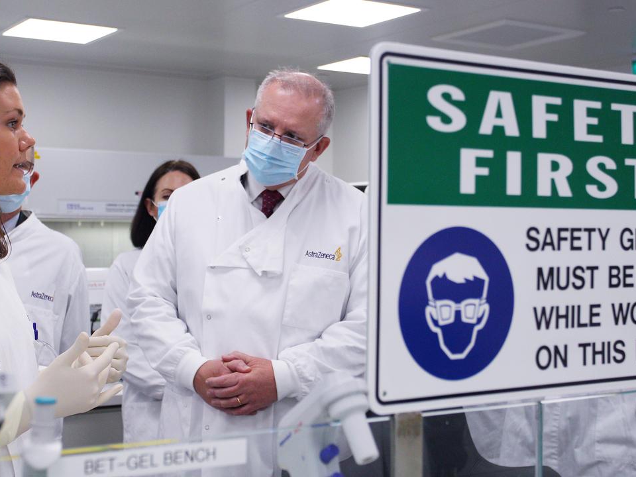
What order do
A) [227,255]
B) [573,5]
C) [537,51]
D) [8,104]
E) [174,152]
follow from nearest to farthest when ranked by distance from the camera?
1. [8,104]
2. [227,255]
3. [573,5]
4. [537,51]
5. [174,152]

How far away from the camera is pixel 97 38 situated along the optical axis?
5.04 m

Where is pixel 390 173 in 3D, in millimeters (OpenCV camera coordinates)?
(70, -62, 772)

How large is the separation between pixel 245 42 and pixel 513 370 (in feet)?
15.0

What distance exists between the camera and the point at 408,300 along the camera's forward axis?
2.57 feet

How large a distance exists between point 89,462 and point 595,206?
1.96ft

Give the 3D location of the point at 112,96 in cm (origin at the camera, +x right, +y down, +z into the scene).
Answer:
(-162, -112, 621)

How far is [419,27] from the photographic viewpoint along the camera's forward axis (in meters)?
4.71

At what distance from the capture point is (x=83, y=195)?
5.40 m

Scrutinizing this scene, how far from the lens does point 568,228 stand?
0.88 metres

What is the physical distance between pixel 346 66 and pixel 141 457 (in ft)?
18.1

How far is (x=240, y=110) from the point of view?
6.44 meters

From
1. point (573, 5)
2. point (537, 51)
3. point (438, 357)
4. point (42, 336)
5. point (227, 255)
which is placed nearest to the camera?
point (438, 357)

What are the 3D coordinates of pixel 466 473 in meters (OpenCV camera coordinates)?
(0.17, 0.27, 0.93)

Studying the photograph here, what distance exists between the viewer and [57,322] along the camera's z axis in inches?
97.6

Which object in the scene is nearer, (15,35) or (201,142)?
(15,35)

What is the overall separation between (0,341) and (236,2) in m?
3.18

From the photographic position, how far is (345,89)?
7.15 meters

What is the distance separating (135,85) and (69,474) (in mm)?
5948

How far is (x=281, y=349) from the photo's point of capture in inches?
70.1

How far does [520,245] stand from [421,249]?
0.41 ft

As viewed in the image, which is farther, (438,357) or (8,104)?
(8,104)

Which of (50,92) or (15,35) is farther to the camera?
(50,92)
